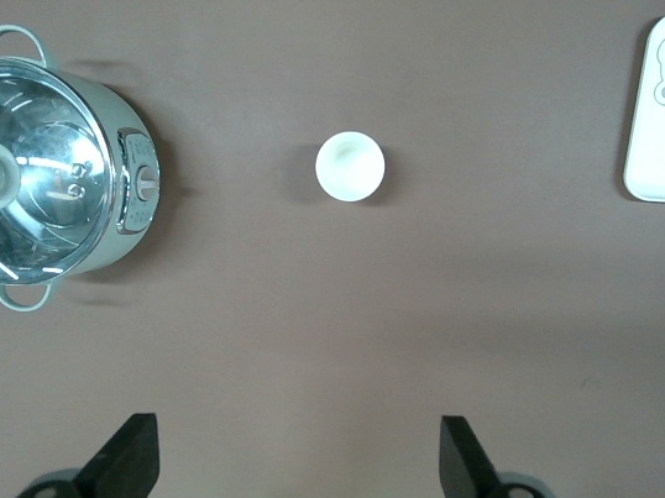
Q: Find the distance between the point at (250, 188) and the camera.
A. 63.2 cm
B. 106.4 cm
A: A.
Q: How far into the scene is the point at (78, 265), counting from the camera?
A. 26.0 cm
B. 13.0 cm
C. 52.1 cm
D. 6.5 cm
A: C.
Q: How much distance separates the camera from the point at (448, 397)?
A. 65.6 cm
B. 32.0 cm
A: A.
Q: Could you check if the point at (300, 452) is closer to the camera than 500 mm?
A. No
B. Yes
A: A.
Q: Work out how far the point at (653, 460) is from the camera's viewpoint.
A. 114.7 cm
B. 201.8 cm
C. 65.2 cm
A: C.
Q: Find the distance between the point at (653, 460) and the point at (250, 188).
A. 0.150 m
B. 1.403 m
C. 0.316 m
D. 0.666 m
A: D.
